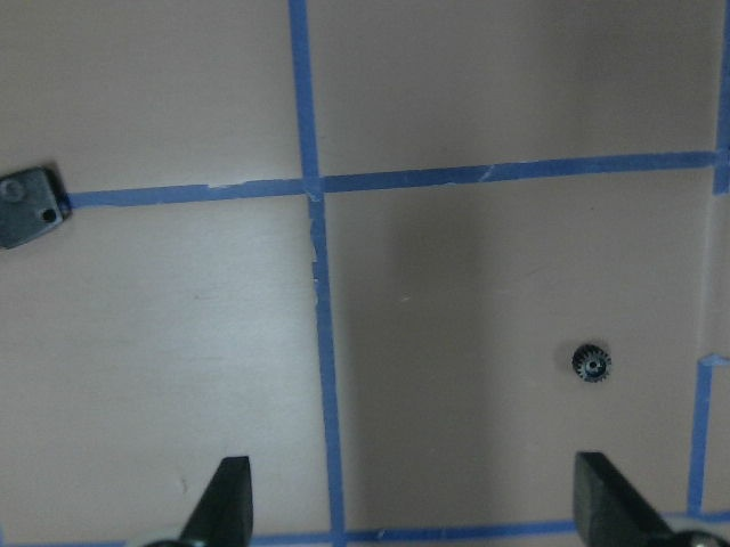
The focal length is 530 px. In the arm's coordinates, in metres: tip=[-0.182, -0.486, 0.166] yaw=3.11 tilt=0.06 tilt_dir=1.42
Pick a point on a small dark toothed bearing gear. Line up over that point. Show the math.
Small dark toothed bearing gear: at (591, 361)
Where the gripper would land: (391, 318)
Gap right in the picture: about 0.126 m
Gap up in the picture: about -0.029 m
Picture right, in the arm's axes = (cos(yaw), sin(yaw)) = (cos(3.11), sin(3.11)) = (-1.000, 0.032)
Picture up, in the arm's axes = (-sin(yaw), cos(yaw)) = (-0.032, -1.000)
Move = gap right * picture right + gap up * picture up = 0.126 * (-1.000, 0.032) + (-0.029) * (-0.032, -1.000) = (-0.125, 0.033) m
Goal = tip + move = (-0.182, -0.486) + (-0.125, 0.033) = (-0.307, -0.453) m
Length of the move = sqrt((-0.125)^2 + 0.033^2) = 0.129 m
Lined up already (within 0.02 m)? 0.129 >= 0.02, so no
